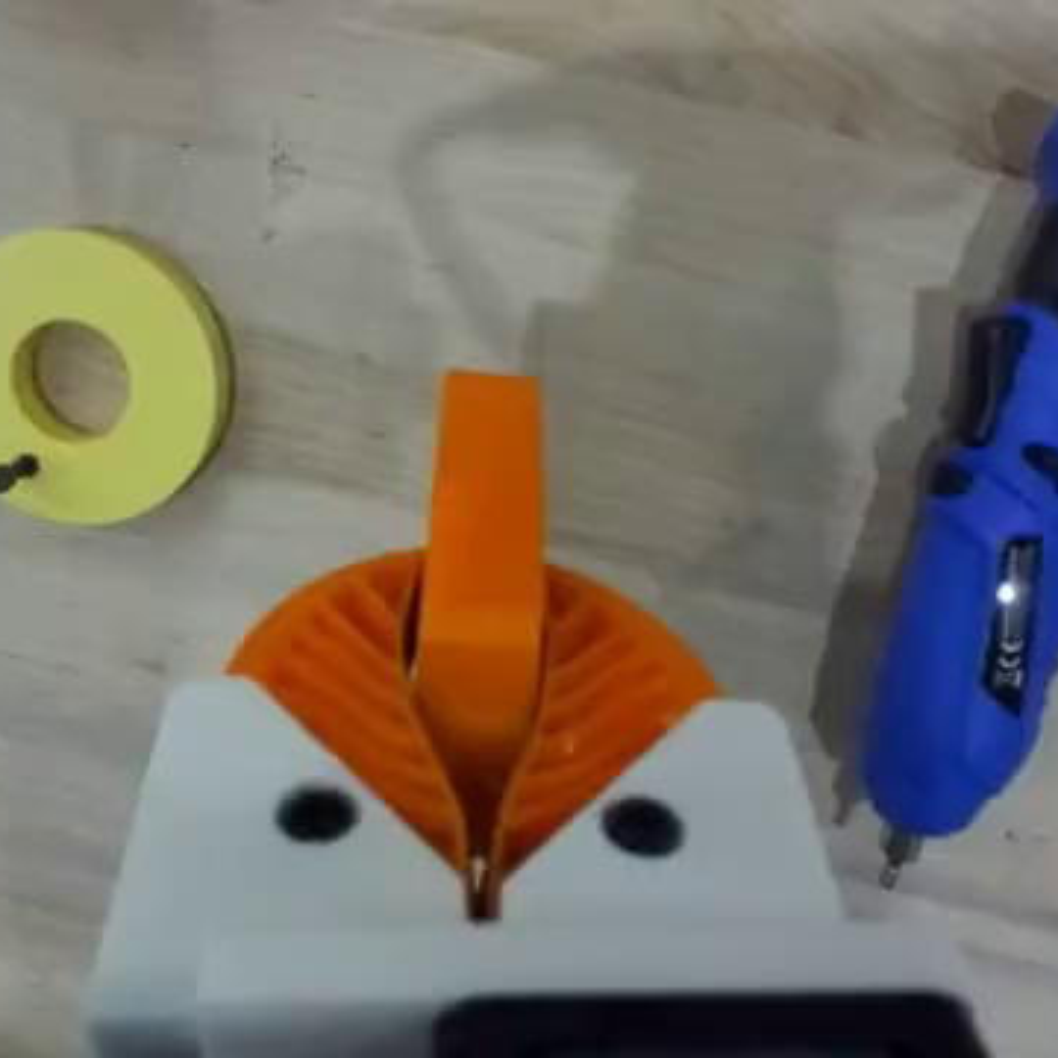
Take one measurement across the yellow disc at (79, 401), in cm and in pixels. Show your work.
True span ≈ 8.8 cm
Opposite edges: (79, 230), (79, 524)
Span in the image = 524 - 230 = 294 px
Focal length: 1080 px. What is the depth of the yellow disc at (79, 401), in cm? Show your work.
Depth = focal length * true span / span in the image = 1080 * 8.8 / 294 = 32.3 cm
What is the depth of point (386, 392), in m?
0.33
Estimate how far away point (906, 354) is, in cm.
31.5
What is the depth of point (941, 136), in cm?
29.8
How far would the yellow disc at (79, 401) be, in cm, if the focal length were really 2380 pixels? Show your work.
Depth = focal length * true span / span in the image = 2380 * 8.8 / 294 = 71.2 cm
